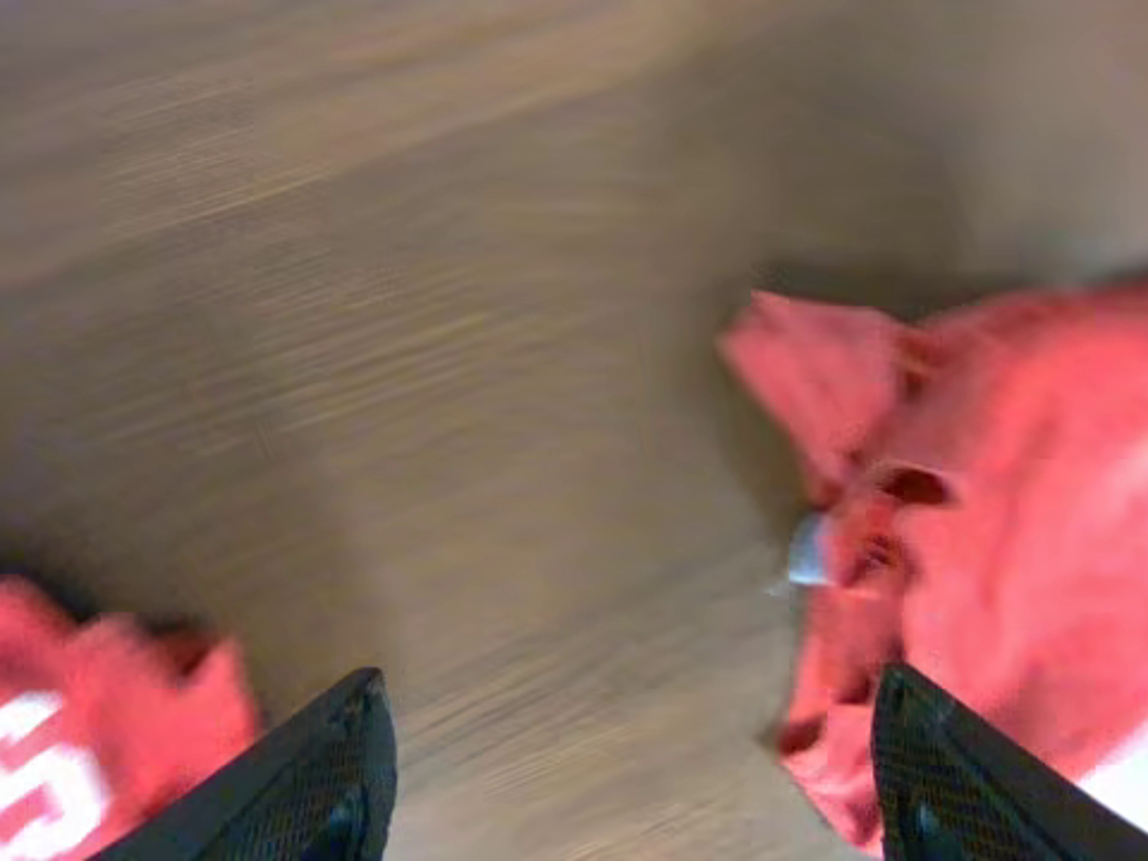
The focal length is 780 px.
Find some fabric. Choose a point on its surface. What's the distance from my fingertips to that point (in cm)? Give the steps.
Where the fingertips would meet: at (632, 706), depth ≈ 9.5 cm
Fabric: at (1101, 458), depth ≈ 34.8 cm
Ahead = object depth - fingertip depth = 34.8 - 9.5 = 25.3 cm
Right of the fingertips ≈ 20.9 cm
Down from the fingertips ≈ -2.2 cm
Total distance = √(ahead² + right² + down²) = √(25.3² + 20.9² + (-2.2)²) = 32.9 cm
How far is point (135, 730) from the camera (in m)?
0.270
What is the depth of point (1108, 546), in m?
0.352
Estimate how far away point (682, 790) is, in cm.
36.5
